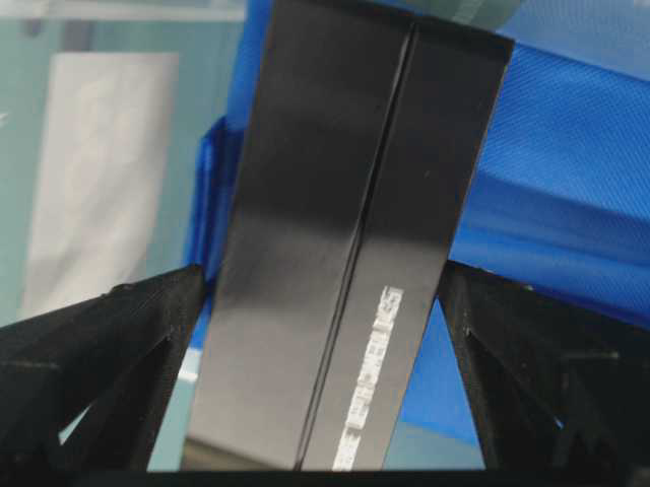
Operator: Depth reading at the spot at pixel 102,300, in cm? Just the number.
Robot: 12
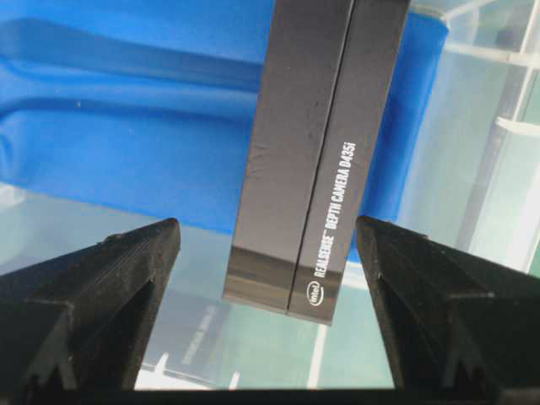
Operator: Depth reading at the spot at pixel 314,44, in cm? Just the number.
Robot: 22
